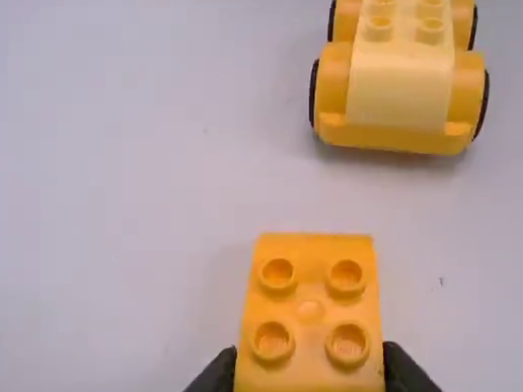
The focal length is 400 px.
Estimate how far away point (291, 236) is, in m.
0.10
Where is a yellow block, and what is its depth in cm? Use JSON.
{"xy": [310, 386], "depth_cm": 8.2}
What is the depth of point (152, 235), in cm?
13.2
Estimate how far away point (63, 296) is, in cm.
12.0
